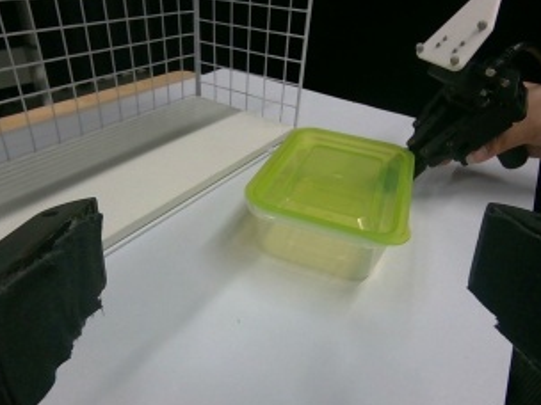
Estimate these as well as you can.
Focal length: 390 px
- depth check: point (333, 297) vs the lime-green lid, which is farther
If it isn't there, say skip.
- The lime-green lid.
- distance from point (9, 190) to point (11, 361) (cm)?
- 30.2 cm.
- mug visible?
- No.
